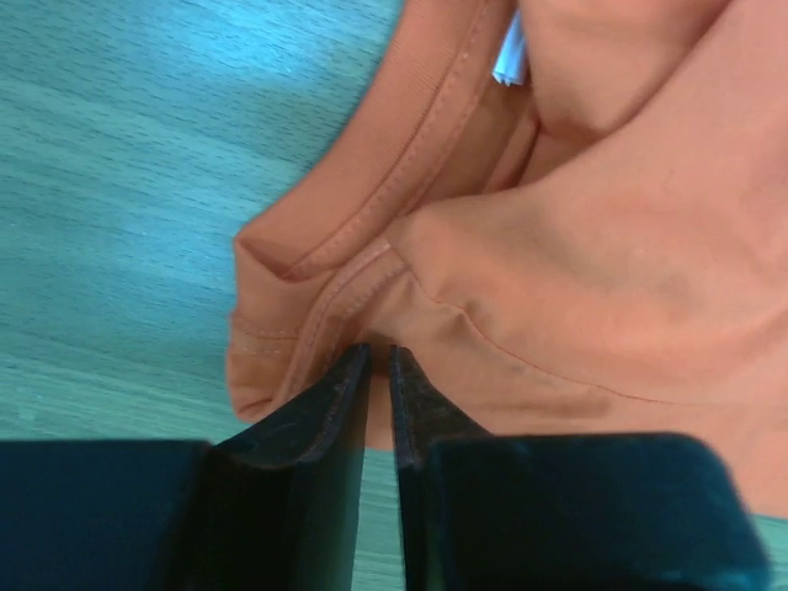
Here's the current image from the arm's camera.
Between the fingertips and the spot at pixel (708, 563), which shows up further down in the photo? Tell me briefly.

The spot at pixel (708, 563) is further down in the photo.

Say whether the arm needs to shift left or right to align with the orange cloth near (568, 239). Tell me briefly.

Right for the orange cloth.

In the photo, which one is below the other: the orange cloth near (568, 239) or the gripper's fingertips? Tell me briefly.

In the photo, the gripper's fingertips are below the orange cloth near (568, 239).

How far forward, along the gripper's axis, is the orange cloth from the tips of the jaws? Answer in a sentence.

The orange cloth is 2.1cm ahead.

